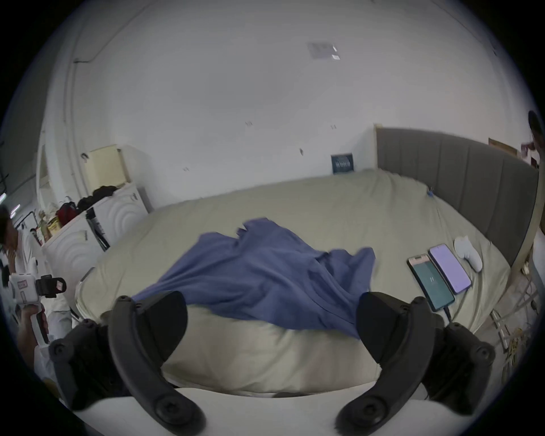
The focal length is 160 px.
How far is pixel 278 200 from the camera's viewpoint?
815 millimetres

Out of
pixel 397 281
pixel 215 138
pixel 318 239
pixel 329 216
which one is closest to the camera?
pixel 397 281

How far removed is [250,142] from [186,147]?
555mm

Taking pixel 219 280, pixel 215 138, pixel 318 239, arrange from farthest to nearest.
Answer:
pixel 215 138
pixel 318 239
pixel 219 280

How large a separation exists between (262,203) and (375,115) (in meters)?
1.099

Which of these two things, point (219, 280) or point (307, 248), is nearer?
point (219, 280)

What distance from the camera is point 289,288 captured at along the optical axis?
317 millimetres

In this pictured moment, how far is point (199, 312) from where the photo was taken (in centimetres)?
32.2

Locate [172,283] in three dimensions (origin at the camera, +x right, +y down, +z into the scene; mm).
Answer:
(-300, 196, 399)

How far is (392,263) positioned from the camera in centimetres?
32.7

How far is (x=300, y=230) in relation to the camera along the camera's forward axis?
0.541m

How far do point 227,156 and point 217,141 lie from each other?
0.150 meters

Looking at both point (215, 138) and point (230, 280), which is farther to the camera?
point (215, 138)

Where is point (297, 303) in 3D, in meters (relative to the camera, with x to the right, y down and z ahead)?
(0.048, 0.167, 0.287)

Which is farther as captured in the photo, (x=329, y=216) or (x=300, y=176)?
(x=300, y=176)

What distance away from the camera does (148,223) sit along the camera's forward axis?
98.0cm

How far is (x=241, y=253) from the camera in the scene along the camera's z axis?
18.84 inches

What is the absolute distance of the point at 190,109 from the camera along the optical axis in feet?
3.229

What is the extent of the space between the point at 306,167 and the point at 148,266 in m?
1.160

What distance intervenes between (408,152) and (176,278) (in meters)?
1.165

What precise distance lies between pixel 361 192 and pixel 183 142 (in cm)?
134.9

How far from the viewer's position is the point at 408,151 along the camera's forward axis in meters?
0.611

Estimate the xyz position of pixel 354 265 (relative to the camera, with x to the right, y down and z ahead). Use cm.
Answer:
(19.0, 11.0, 33.2)
